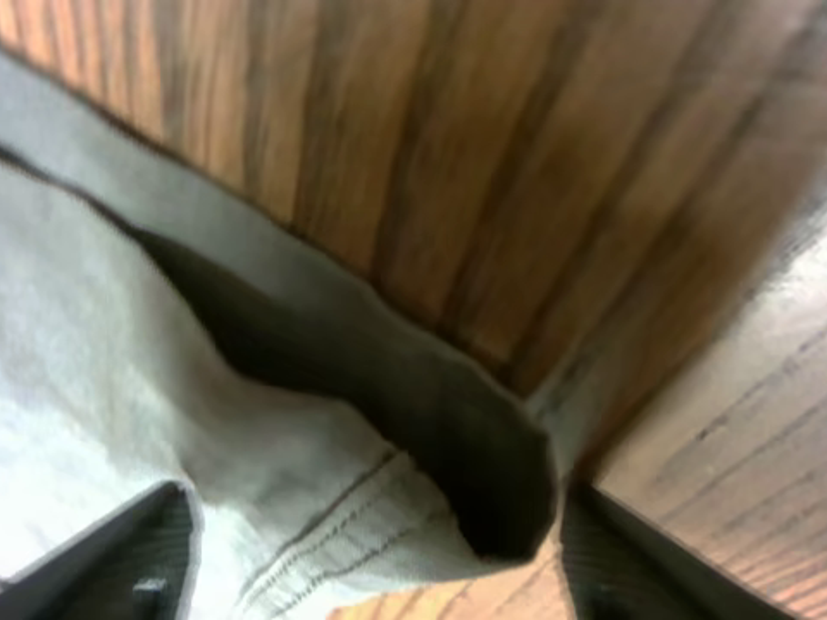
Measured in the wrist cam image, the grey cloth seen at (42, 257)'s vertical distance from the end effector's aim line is 0.045 m up.
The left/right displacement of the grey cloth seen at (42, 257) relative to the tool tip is 0.047 m to the left.
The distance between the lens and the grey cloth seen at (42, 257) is 0.079 m.
